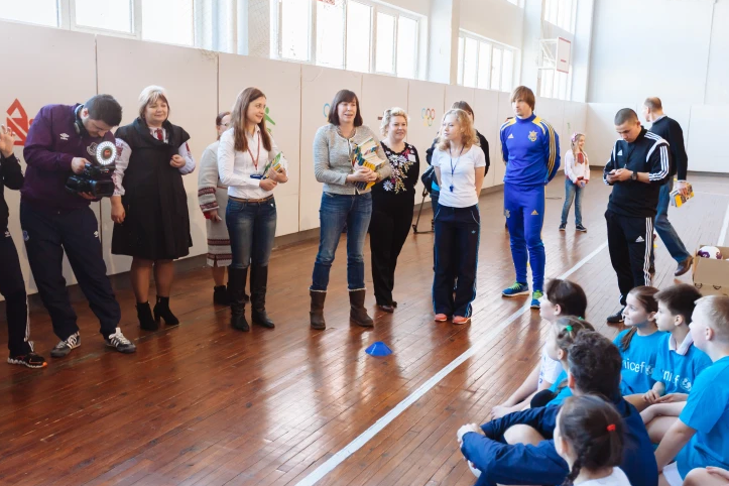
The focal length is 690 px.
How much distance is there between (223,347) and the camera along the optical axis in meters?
4.56

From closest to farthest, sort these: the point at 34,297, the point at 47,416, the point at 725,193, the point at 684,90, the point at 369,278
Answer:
the point at 47,416 < the point at 34,297 < the point at 369,278 < the point at 725,193 < the point at 684,90

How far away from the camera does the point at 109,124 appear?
4.05m

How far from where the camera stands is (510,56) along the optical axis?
17850mm

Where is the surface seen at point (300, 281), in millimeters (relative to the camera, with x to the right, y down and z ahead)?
(-588, 360, 6431)

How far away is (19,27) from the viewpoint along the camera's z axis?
16.0 feet

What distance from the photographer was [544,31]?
18857 mm

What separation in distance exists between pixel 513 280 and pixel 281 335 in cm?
281

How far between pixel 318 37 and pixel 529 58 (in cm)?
991

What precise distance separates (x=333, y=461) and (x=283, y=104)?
5279mm

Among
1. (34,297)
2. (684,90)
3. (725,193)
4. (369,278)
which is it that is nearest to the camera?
(34,297)

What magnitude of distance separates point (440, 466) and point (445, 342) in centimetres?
179

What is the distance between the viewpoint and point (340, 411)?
363 centimetres

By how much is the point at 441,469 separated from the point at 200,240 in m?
4.28

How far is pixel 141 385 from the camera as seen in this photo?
3.88 metres

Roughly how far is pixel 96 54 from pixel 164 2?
2.29 meters

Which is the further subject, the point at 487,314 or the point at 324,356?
the point at 487,314

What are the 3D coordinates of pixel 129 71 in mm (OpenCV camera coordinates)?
(-1939, -1419, 5746)

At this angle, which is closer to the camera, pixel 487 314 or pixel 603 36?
pixel 487 314

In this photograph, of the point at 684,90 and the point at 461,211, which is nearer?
the point at 461,211

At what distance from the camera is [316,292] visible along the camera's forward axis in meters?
5.05

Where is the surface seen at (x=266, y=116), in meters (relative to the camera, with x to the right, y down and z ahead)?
(-1.03, -1.34, 7.35)

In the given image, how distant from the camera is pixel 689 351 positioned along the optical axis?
2977mm
